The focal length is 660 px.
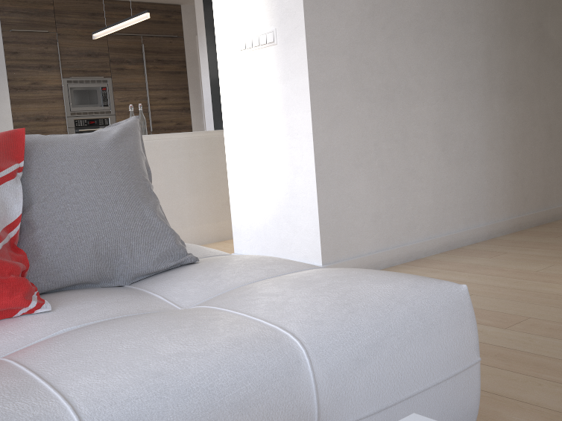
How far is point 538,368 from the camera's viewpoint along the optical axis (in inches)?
79.6

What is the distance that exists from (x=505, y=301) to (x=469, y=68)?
182 cm

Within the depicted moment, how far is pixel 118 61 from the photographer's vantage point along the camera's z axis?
25.4 feet

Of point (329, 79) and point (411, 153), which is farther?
point (411, 153)

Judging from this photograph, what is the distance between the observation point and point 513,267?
3.42 meters

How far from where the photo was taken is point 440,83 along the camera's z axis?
391 centimetres

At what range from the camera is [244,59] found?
3.60 metres

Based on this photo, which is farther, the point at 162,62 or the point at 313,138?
the point at 162,62

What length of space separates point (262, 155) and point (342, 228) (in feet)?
1.95

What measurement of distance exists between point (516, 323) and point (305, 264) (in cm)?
113

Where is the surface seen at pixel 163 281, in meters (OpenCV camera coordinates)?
(-0.29, 0.18, 1.63)

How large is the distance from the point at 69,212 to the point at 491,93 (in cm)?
335

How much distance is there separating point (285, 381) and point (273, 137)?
248 centimetres

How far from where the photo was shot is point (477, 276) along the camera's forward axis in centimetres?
329

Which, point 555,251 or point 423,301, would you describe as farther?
point 555,251

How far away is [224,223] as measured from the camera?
5.09 metres

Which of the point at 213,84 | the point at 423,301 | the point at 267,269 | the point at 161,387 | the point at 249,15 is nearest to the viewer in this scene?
the point at 161,387

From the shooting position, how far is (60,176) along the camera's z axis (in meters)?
1.60

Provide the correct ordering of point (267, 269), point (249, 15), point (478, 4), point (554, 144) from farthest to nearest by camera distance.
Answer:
1. point (554, 144)
2. point (478, 4)
3. point (249, 15)
4. point (267, 269)

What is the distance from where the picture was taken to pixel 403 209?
374cm

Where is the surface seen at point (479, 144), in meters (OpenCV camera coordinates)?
(1.25, -0.41, 4.19)

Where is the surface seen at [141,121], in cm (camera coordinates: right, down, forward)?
(-113, -72, 530)

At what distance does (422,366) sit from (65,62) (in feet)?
22.5
